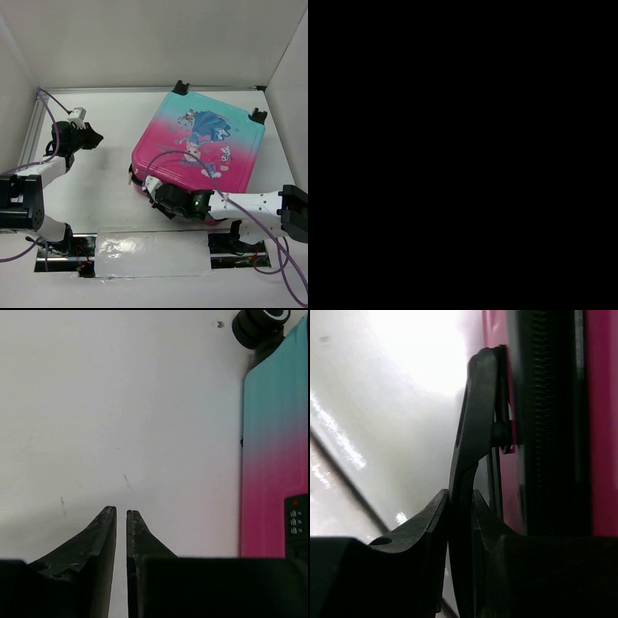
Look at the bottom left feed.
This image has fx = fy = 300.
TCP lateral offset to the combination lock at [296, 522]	Right by 13.9 centimetres
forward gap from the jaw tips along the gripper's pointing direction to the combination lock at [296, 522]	4.2 centimetres
